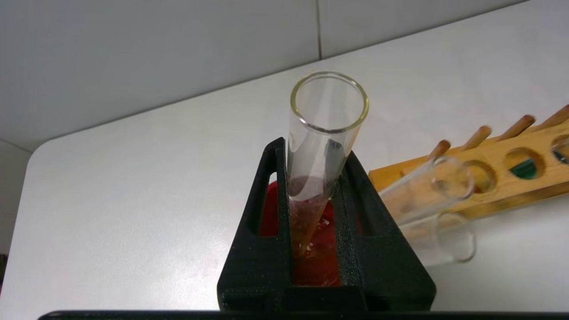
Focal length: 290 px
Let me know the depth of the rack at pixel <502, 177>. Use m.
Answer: 0.174
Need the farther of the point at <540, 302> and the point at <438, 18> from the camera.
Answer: point at <438, 18>
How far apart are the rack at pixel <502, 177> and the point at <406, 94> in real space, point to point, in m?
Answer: 0.155
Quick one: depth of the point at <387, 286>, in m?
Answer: 0.066
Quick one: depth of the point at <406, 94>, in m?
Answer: 0.307
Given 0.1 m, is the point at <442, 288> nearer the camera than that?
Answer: No
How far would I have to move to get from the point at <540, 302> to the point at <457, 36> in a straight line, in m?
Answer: 0.272
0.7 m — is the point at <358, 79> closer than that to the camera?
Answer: Yes
